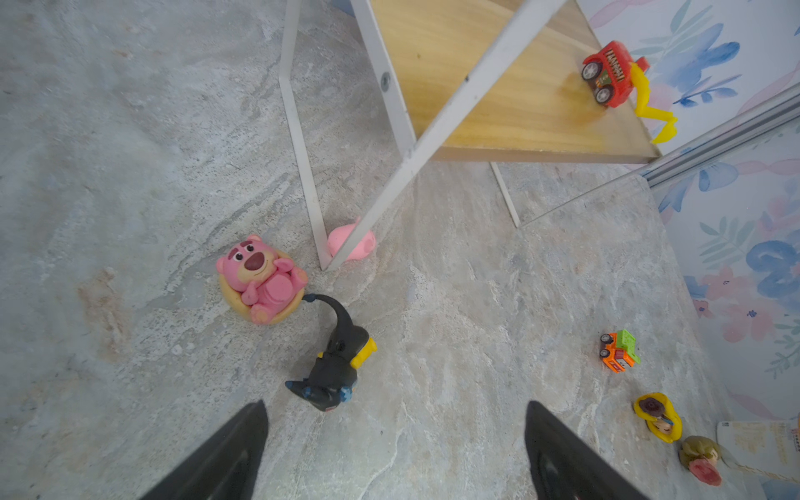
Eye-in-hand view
the green-orange car at (619,350) left/right from fingers = right: 307 mm
the green-orange car at (619,350) approach depth from the gripper tips = 218 mm
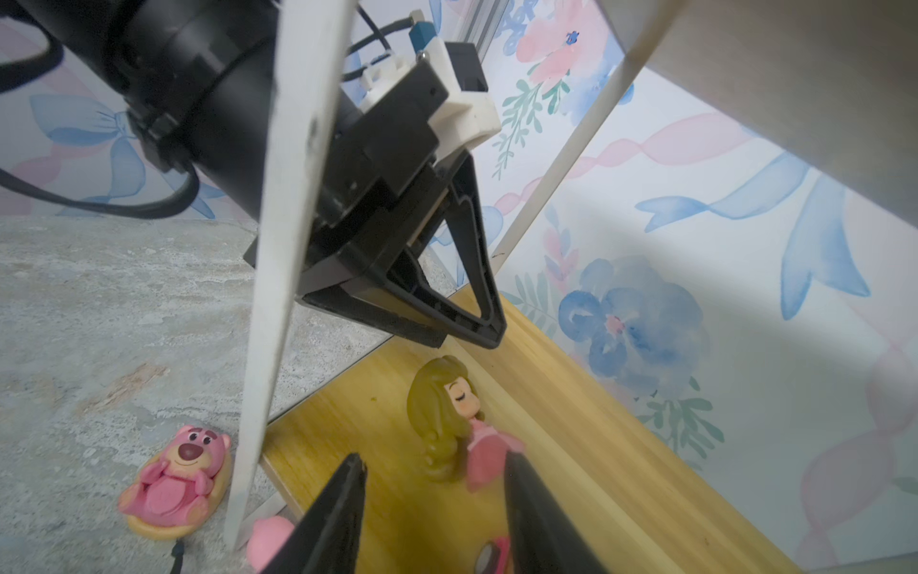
the doll at (442,402) left/right from fingers = right: 5 mm
the doll at (442,402) approach depth from the gripper tips = 43 mm
